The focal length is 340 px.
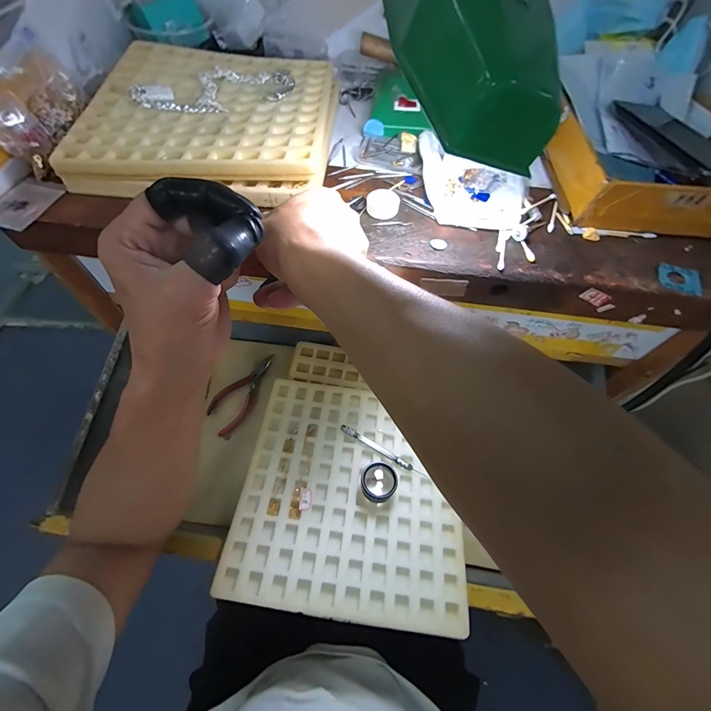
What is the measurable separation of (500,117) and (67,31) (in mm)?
518

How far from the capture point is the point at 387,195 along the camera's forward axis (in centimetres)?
35.0

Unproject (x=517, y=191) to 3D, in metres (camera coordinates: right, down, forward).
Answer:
(0.171, -0.173, 0.362)

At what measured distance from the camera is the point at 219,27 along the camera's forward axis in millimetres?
488

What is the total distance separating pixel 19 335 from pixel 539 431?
193.1cm

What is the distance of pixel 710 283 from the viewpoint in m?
0.313

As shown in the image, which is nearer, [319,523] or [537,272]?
[537,272]

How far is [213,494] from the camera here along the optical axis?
1.541 feet

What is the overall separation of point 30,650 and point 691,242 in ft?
2.111

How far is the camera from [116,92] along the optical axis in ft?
1.296

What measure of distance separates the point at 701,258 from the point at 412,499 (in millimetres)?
385

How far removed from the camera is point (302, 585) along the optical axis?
351 millimetres

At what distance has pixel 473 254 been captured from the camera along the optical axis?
32.6cm

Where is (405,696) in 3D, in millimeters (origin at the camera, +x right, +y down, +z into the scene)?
(55, 377, 378)

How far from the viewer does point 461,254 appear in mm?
325

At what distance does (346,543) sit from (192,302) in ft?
1.039

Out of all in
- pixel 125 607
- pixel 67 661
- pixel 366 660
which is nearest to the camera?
pixel 67 661

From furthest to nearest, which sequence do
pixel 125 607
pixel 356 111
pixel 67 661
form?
pixel 356 111, pixel 125 607, pixel 67 661

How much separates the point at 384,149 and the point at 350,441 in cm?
36.2

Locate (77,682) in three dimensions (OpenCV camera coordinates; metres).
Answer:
(-0.196, 0.231, 0.241)

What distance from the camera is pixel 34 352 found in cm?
138.3

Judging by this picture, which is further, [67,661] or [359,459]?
[359,459]
